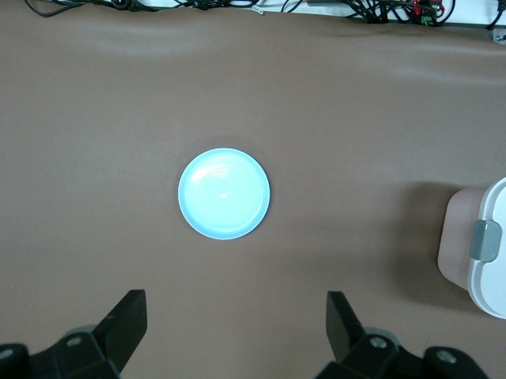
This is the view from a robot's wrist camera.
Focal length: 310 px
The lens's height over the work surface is 25.1 inches.
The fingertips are 18.6 inches off the work surface.
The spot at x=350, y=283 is 0.0 inches above the work surface.
